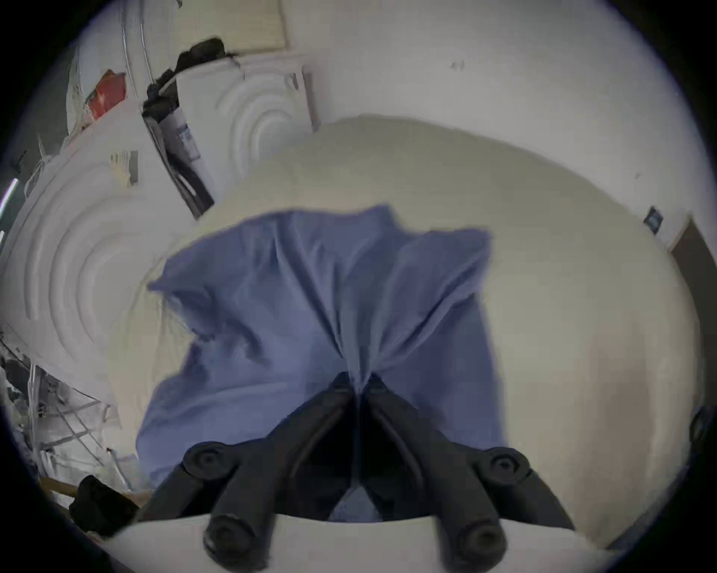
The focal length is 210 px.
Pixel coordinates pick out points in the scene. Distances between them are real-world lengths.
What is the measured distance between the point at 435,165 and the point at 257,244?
0.35 meters

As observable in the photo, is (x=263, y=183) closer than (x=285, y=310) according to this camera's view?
No

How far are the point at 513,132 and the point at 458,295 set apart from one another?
0.87 meters

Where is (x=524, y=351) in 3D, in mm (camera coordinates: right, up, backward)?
(155, -61, -153)

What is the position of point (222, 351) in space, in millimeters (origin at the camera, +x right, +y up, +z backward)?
(-136, -64, -175)

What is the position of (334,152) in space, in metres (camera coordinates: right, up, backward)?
(-0.058, 0.317, -0.431)

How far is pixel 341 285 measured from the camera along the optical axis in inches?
8.14

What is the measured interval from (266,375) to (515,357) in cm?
22.6

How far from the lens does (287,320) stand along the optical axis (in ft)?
0.63

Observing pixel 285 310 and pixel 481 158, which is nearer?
pixel 285 310

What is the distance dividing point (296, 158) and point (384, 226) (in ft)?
1.16

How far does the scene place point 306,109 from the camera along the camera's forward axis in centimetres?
64.7

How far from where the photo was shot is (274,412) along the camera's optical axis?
0.487ft

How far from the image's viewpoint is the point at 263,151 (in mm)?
547

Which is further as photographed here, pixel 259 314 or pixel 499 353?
pixel 259 314

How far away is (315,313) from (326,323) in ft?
0.04

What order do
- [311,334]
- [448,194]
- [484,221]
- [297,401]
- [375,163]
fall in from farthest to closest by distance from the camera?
[375,163] > [448,194] > [484,221] > [311,334] > [297,401]

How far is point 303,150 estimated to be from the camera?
0.47 metres

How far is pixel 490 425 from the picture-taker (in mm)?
126

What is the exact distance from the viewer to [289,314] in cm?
19.5

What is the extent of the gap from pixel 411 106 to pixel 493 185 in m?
0.63

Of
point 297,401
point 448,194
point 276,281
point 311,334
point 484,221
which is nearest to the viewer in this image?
point 297,401

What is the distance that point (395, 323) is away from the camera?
0.18 meters
